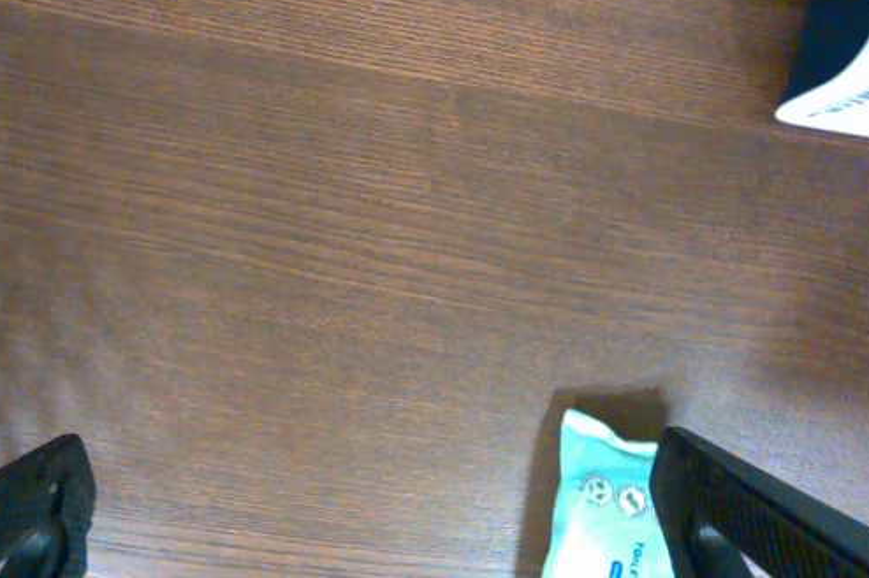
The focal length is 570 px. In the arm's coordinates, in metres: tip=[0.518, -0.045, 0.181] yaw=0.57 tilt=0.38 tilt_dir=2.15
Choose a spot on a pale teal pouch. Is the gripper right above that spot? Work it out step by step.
Pale teal pouch: pixel (607, 540)
Going straight down, the gripper lands at: (376, 299)
Error right in the picture ≈ 0.110 m
Error up in the picture ≈ -0.110 m
Picture right, in the arm's axes = (cos(yaw), sin(yaw)) = (cos(0.57), sin(0.57)) = (0.842, 0.540)
Picture up, in the arm's axes = (-sin(yaw), cos(yaw)) = (-0.540, 0.842)
Move = error right · picture right + error up · picture up = 0.110 · (0.842, 0.540) + (-0.110) · (-0.540, 0.842) = (0.152, -0.033) m
New position = tip + move = (0.518, -0.045) + (0.152, -0.033) = (0.670, -0.078) m
Length of the move = √(0.152² + (-0.033)²) = 0.156 m
Lined up (within 0.02 m)? 0.156 ≥ 0.02, so no
